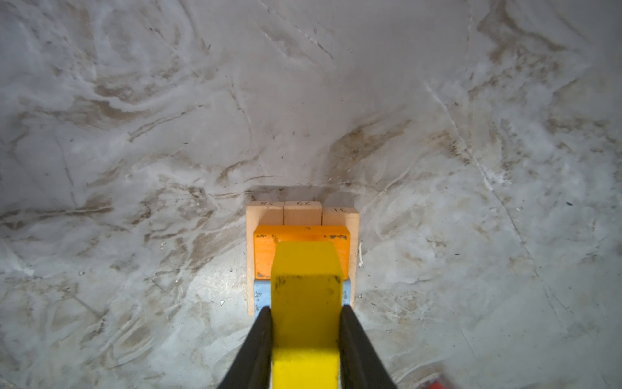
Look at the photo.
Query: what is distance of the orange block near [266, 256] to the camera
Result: 13.1 centimeters.
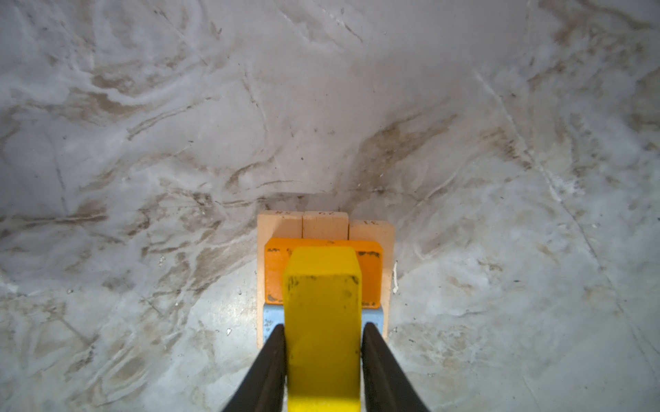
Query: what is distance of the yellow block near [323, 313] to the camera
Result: 8.2 centimeters.
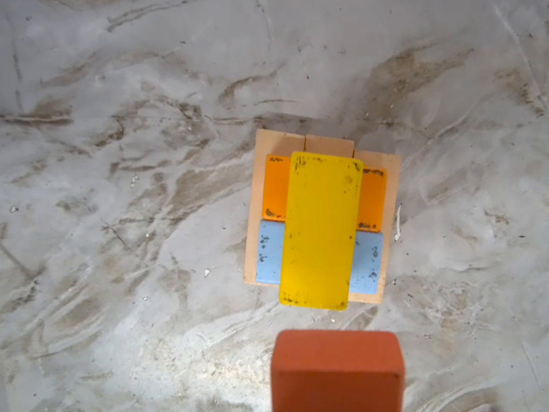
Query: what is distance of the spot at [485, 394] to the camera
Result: 19.8 centimeters.
